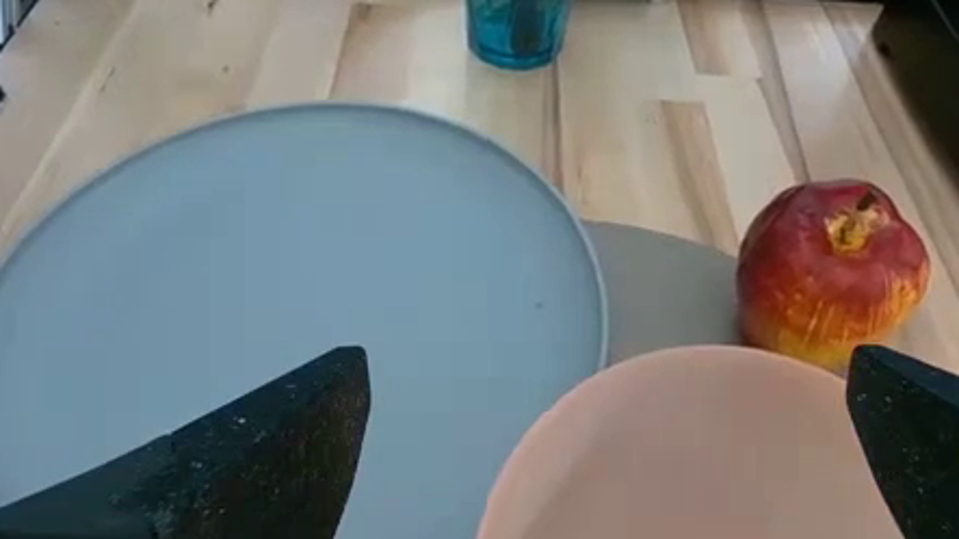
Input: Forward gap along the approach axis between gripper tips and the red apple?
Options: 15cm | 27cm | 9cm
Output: 15cm
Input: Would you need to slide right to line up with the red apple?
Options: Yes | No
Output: Yes
